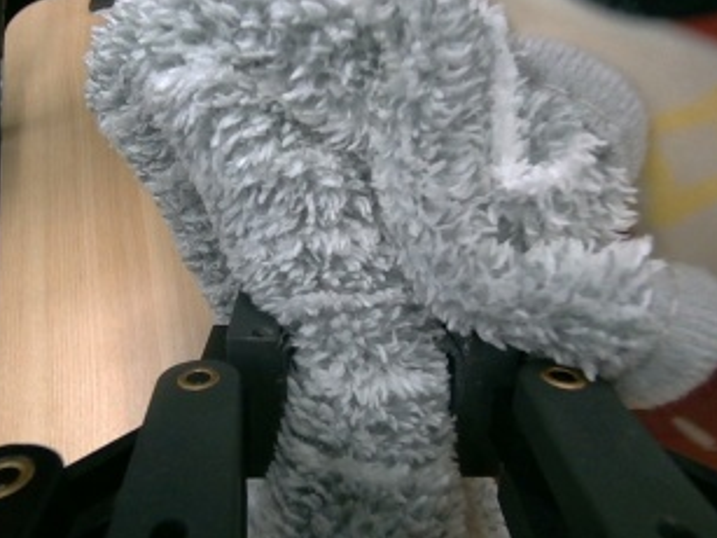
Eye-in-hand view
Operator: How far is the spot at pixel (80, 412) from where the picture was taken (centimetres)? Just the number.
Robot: 20.0
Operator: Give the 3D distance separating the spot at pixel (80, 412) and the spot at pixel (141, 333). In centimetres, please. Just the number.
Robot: 4.0
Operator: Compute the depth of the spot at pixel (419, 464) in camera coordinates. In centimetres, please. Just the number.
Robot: 7.9
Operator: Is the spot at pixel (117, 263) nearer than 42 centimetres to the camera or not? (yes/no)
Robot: Yes.
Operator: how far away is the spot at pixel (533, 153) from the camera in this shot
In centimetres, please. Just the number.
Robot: 7.9
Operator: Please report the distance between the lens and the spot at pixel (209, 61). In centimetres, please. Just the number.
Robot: 7.8
